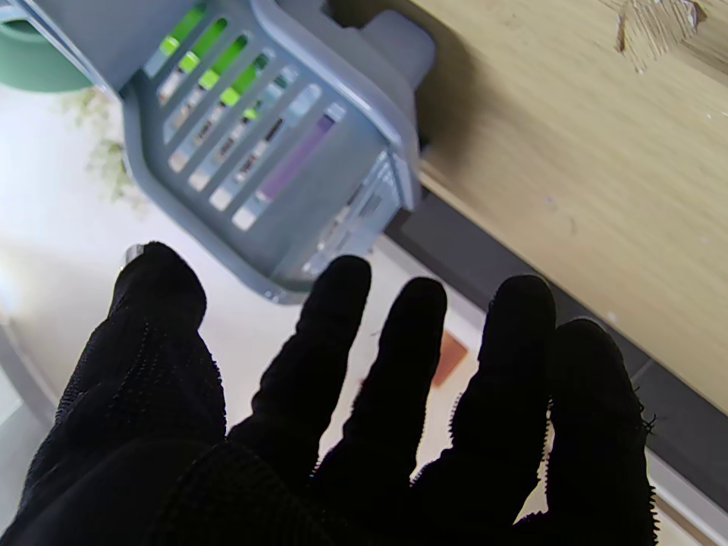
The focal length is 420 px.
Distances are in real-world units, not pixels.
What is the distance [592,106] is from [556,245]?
241 mm

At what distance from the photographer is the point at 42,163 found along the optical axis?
0.830 m

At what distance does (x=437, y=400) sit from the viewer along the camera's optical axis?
0.623 meters

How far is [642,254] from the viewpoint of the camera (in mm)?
322

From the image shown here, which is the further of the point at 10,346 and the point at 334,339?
the point at 10,346

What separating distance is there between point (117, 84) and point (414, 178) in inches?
8.83

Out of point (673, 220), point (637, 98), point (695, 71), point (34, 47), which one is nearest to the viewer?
point (695, 71)

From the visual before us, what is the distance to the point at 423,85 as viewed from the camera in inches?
13.39

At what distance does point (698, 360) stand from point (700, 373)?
0.137 ft

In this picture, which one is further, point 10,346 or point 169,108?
point 10,346

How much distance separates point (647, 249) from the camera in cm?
31.1

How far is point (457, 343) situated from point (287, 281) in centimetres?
41.9

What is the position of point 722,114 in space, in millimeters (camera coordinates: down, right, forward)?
(-62, 139, 170)

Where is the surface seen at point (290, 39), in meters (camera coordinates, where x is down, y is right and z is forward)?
(-0.141, -0.045, 0.251)

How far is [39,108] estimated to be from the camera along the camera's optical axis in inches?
32.81

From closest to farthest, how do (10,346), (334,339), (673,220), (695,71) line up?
(334,339) → (695,71) → (673,220) → (10,346)

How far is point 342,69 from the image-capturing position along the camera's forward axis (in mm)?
246

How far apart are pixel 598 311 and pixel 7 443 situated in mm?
1003

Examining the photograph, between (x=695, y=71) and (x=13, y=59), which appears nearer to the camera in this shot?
(x=695, y=71)

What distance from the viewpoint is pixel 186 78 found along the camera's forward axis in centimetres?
26.7

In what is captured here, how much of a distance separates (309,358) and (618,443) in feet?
0.265

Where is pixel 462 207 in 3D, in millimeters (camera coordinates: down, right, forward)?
(-91, 135, 591)

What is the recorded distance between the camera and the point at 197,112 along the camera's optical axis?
26.3 centimetres
